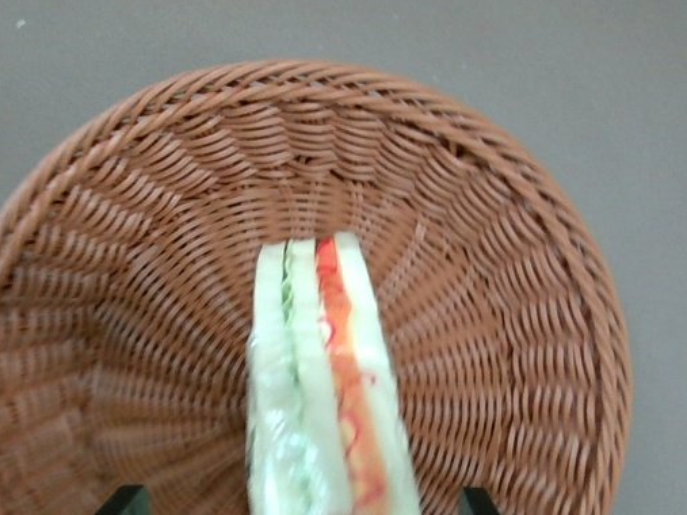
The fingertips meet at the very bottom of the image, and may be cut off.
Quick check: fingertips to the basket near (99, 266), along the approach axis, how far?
9.8 cm.
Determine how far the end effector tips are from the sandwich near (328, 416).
2.6 cm.
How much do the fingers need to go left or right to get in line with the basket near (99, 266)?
Left by 10.4 cm.
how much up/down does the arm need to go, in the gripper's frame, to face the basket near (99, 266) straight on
Up by 6.6 cm.
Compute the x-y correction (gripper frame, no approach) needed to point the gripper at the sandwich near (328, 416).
Right by 0.6 cm; up by 2.1 cm.
